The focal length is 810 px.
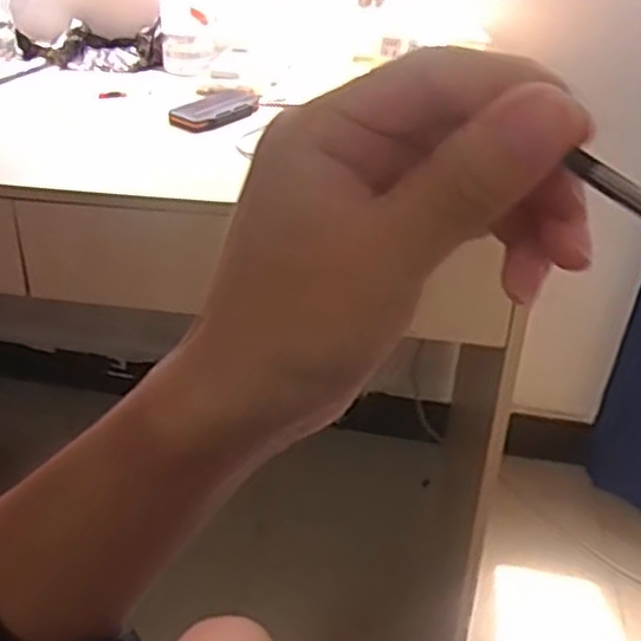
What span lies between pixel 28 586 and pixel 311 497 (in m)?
1.322

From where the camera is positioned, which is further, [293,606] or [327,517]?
[327,517]

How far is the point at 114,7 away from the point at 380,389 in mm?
891

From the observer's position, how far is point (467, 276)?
88.9 centimetres

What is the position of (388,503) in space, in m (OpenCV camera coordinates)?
(0.119, 0.337, 1.584)

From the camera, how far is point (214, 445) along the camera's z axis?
0.748 feet

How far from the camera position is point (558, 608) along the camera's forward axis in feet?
4.552

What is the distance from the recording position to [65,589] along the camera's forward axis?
25.5 cm

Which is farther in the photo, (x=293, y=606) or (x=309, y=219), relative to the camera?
(x=293, y=606)

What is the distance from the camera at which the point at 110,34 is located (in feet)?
4.515

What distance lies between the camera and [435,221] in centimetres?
18.8

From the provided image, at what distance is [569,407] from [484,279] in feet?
2.290

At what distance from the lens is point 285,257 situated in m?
0.207

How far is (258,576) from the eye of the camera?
131.2 centimetres

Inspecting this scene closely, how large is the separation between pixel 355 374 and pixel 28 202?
2.732ft

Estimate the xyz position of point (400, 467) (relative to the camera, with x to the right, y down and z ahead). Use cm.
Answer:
(14.6, 27.9, 162.8)

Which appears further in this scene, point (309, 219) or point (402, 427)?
point (402, 427)

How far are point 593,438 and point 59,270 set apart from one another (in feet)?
3.275

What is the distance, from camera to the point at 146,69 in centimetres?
124.8

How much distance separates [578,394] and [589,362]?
68 millimetres

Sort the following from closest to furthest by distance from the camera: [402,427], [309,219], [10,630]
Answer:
[309,219], [10,630], [402,427]

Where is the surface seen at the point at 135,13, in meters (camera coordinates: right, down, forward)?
(-0.336, -0.559, 1.391)

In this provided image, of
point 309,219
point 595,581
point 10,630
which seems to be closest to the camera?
point 309,219
